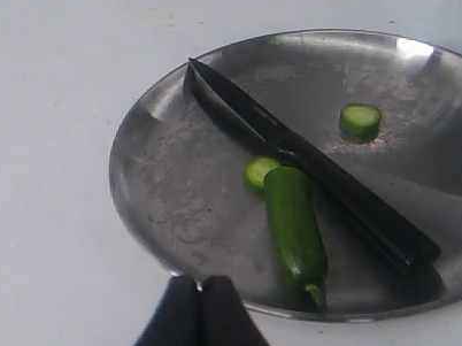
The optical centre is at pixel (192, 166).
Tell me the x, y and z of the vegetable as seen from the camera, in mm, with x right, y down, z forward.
52, 29, 280

